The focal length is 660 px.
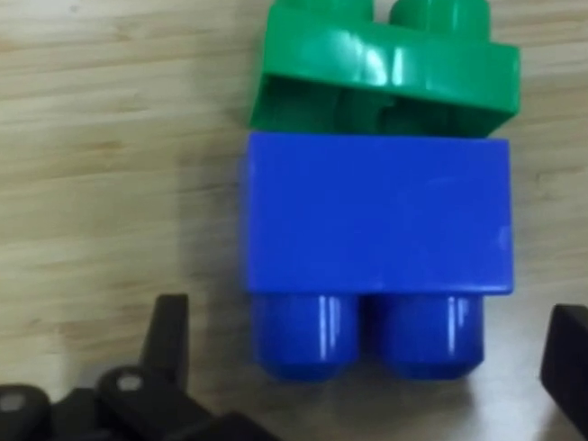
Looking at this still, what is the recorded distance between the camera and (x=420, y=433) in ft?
0.592

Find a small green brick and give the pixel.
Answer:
(387, 56)

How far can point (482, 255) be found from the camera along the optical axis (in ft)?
0.517

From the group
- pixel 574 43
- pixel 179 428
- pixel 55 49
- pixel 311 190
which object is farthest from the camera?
pixel 574 43

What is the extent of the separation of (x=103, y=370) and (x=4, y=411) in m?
0.070

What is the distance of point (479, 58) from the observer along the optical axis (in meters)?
0.161

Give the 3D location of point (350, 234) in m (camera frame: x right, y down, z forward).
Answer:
(0.013, 0.003, 0.152)

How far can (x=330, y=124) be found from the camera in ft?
0.573

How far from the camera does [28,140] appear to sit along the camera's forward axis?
0.173 meters

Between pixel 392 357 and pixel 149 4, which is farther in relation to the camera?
pixel 149 4

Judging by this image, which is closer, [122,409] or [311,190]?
[122,409]

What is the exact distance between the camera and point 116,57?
17.9cm

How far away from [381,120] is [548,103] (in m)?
0.059

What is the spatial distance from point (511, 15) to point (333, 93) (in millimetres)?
71

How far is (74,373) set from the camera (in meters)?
0.167

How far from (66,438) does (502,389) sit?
12.5 cm

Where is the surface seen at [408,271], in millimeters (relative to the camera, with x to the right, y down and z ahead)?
(26, 12, 154)

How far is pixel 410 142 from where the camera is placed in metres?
0.157

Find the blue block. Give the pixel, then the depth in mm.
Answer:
[378,213], 154 mm
